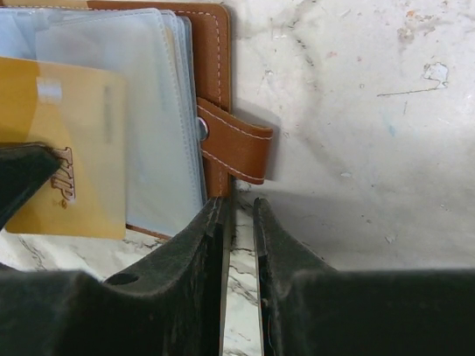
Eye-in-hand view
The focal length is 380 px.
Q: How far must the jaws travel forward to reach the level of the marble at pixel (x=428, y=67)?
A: 9 millimeters
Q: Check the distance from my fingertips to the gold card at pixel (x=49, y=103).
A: 84 millimeters
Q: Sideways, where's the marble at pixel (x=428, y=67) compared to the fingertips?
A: 56 millimeters to the right
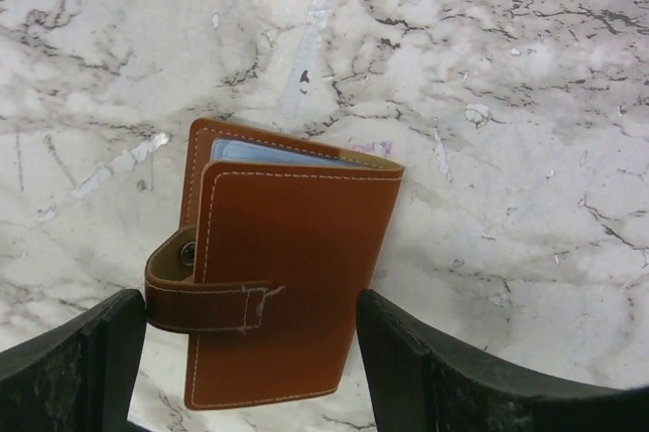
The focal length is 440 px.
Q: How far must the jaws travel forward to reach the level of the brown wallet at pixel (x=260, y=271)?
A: 9 millimeters
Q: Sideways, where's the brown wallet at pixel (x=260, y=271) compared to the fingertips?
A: 4 millimeters to the right
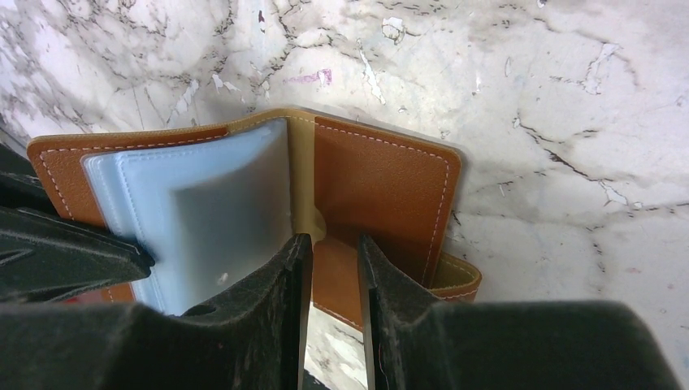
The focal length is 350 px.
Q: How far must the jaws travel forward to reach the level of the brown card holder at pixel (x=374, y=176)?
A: 10 millimeters
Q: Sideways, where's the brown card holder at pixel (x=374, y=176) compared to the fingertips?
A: 16 millimeters to the right
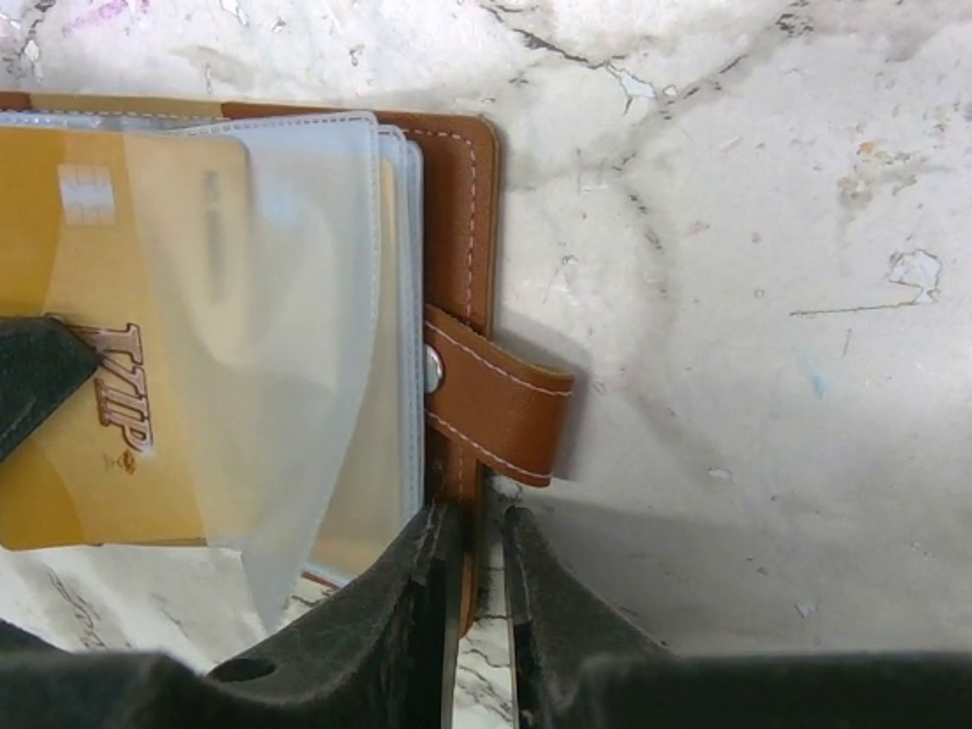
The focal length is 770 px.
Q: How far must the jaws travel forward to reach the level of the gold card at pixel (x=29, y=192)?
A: 35 millimeters
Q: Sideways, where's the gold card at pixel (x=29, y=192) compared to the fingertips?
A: 79 millimeters to the left
